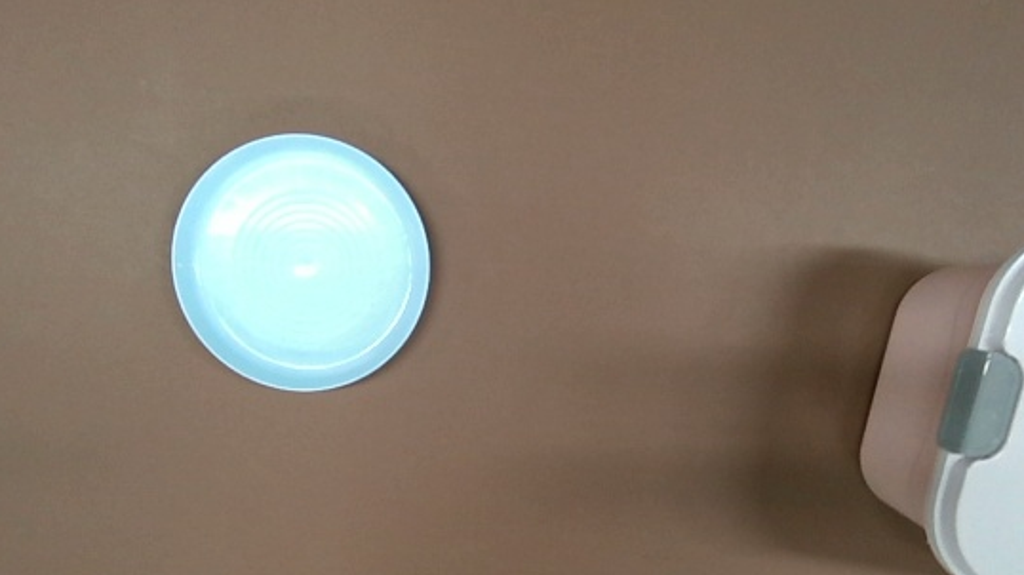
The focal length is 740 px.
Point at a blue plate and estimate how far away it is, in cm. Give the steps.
Location: (299, 254)
Opposite edges: (172, 261), (429, 261)
Size in pixels = 429 - 172 = 257 px
Real size ≈ 18.5 cm
Depth = focal length × real size / size in pixels = 740 × 18.5 / 257 = 53.3 cm
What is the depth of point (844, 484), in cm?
61.3
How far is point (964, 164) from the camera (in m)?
0.58
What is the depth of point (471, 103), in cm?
54.6
